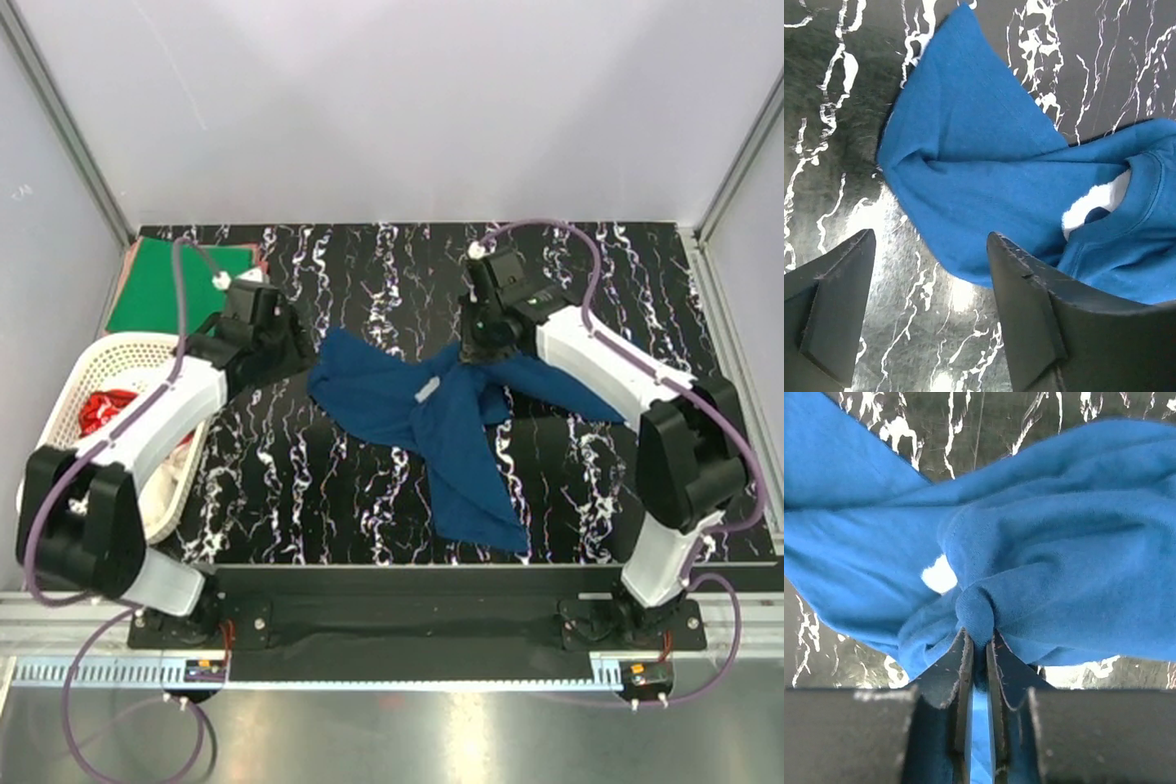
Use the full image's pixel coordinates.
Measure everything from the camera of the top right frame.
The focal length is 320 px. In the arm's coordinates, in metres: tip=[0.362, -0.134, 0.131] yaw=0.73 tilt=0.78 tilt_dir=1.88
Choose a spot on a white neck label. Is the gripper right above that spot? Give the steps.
White neck label: at (1092, 204)
Where the gripper would land: (878, 198)
Gap right in the image: about 0.210 m
Gap up in the image: about -0.014 m
Image right, in the arm's axes = (cos(yaw), sin(yaw)) = (cos(0.73), sin(0.73)) = (0.745, 0.667)
Image up, in the arm's axes = (-sin(yaw), cos(yaw)) = (-0.667, 0.745)
Move = gap right * image right + gap up * image up = 0.210 * (0.745, 0.667) + (-0.014) * (-0.667, 0.745) = (0.166, 0.130) m
New position = tip + move = (0.362, -0.134) + (0.166, 0.130) = (0.528, -0.004) m
Length of the move = sqrt(0.166^2 + 0.130^2) = 0.211 m
Lined up (within 0.02 m)? 0.211 >= 0.02, so no
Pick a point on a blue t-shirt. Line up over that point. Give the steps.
Blue t-shirt: at (999, 163)
Where the gripper would land: (878, 198)
Gap right in the image: about 0.097 m
Gap up in the image: about 0.029 m
Image right, in the arm's axes = (cos(yaw), sin(yaw)) = (cos(0.73), sin(0.73)) = (0.745, 0.667)
Image up, in the arm's axes = (-sin(yaw), cos(yaw)) = (-0.667, 0.745)
Move = gap right * image right + gap up * image up = 0.097 * (0.745, 0.667) + 0.029 * (-0.667, 0.745) = (0.053, 0.086) m
New position = tip + move = (0.362, -0.134) + (0.053, 0.086) = (0.415, -0.048) m
Length of the move = sqrt(0.053^2 + 0.086^2) = 0.101 m
Lined up before the move (within 0.02 m)? 0.101 >= 0.02, so no
